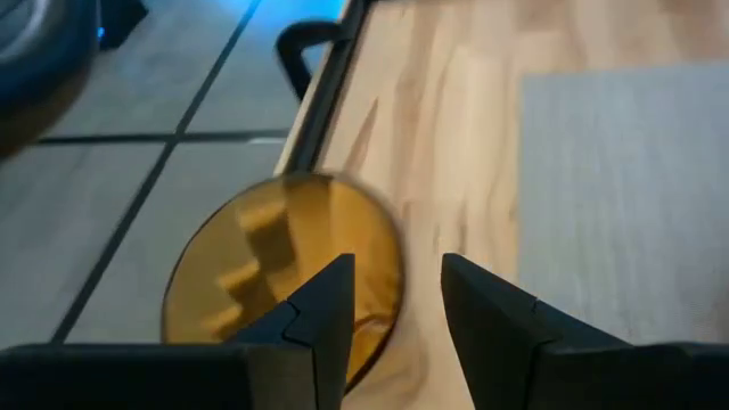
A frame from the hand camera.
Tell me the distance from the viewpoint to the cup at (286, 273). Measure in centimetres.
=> 14.8 cm.
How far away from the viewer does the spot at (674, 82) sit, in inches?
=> 11.9 in.
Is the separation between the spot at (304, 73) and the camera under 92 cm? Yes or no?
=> Yes.
